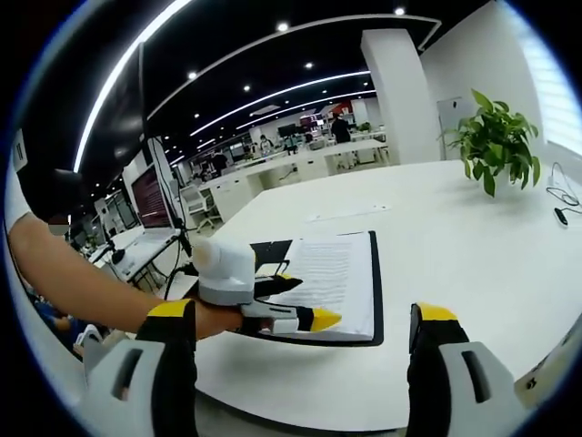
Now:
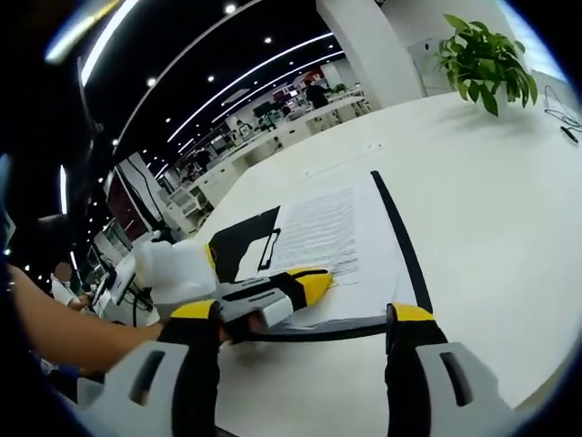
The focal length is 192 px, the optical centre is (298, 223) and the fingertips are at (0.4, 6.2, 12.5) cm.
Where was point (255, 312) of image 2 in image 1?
[269, 319]
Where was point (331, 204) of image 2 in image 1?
[332, 251]
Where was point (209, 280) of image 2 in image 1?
[251, 282]
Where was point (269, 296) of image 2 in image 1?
[285, 312]
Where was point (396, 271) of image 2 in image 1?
[366, 314]
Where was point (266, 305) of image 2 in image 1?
[279, 318]
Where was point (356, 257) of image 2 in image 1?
[342, 297]
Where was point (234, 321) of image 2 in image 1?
[250, 318]
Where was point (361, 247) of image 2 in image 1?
[347, 291]
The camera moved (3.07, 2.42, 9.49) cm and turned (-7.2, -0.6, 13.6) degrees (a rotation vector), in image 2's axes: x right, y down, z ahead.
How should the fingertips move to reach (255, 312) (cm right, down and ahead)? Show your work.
Match in image 1: (269, 319)
Lens distortion: too large to triangulate
Depth ≈ 14.6 cm
Right of the camera ≈ -3.6 cm
Down from the camera ≈ 7.5 cm
From the fingertips = (right, down, depth) − fingertips = (-3.6, 7.5, 14.6) − (0.4, 6.2, 12.5) = (-4.0, 1.3, 2.1) cm
Would the fingertips close on that exact spot? no
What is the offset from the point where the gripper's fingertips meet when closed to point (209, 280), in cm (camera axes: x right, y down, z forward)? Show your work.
Match in image 1: (251, 282)
Lens distortion: too large to triangulate
Depth ≈ 13.9 cm
Right of the camera ≈ -7.2 cm
Down from the camera ≈ 4.7 cm
From the fingertips = (right, down, depth) − fingertips = (-7.2, 4.7, 13.9) − (0.4, 6.2, 12.5) = (-7.6, -1.5, 1.4) cm
Would the fingertips close on that exact spot? no
